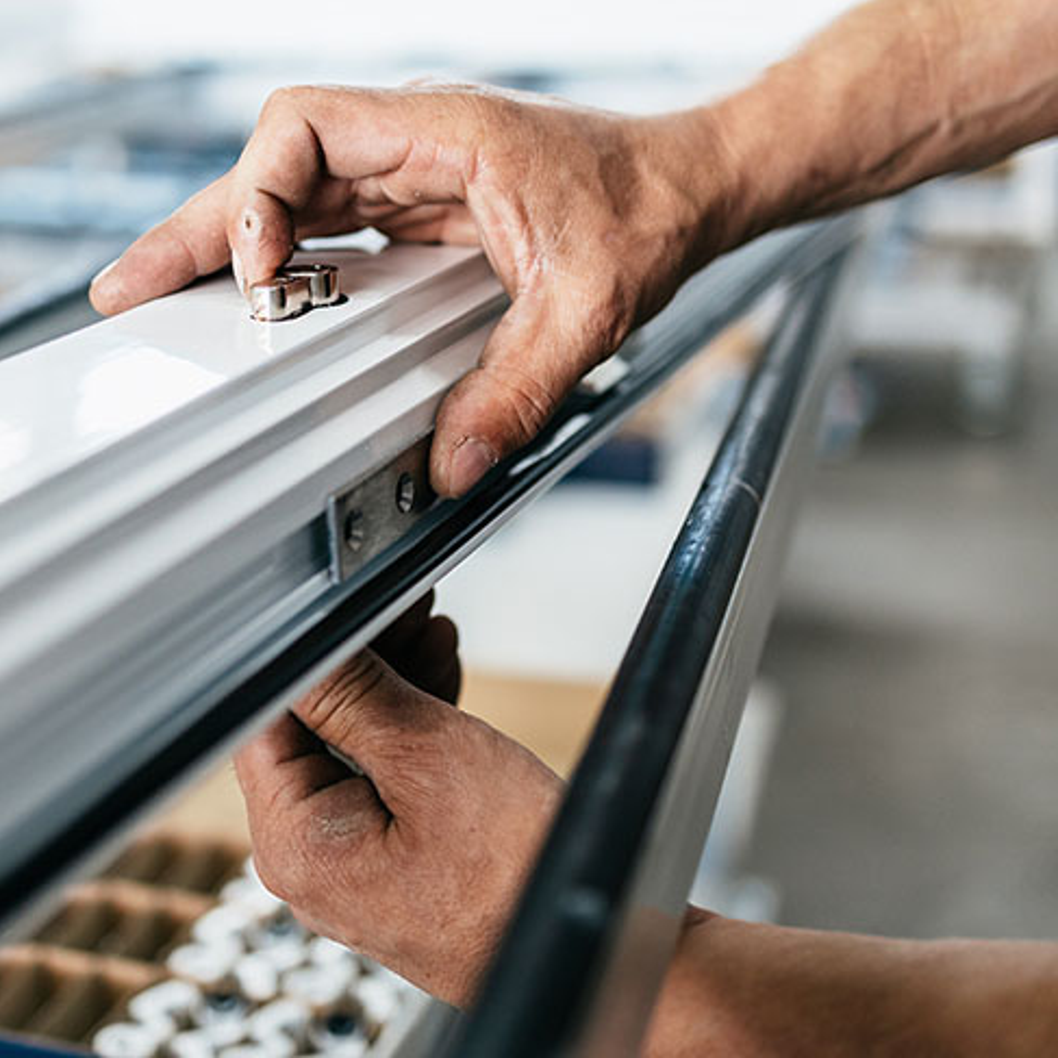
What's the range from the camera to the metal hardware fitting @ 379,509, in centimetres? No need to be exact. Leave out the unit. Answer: 59
